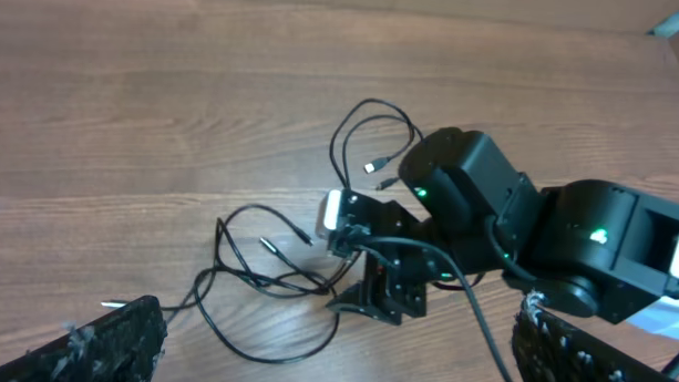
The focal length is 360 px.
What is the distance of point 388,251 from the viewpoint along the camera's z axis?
1.037ft

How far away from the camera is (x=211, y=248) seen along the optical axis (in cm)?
50.1

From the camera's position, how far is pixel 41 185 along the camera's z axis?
0.483 metres

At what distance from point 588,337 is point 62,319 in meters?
0.548

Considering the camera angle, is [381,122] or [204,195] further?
[381,122]

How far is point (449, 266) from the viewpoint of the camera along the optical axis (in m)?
0.290

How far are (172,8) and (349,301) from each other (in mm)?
584

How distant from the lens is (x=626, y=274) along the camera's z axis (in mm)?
201

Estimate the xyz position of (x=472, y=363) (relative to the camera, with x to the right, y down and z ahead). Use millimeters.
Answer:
(195, 253, 521)

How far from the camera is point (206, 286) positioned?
483mm

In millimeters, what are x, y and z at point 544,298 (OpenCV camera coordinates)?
(136, 71, 235)

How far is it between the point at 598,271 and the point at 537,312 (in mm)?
160

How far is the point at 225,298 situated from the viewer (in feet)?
1.585

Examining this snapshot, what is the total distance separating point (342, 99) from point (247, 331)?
399 mm

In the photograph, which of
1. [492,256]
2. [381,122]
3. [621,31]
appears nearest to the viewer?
[492,256]

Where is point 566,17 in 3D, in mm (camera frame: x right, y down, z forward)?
(509, -390, 794)

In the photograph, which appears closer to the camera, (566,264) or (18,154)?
(566,264)

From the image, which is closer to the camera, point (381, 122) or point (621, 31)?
point (381, 122)

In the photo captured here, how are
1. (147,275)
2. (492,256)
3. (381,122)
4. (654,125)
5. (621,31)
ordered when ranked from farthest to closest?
1. (621,31)
2. (654,125)
3. (381,122)
4. (147,275)
5. (492,256)

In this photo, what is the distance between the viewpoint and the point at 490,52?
0.743 metres

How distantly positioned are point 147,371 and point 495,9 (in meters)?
0.873

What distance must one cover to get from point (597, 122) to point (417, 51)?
411 mm

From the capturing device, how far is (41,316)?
1.426ft
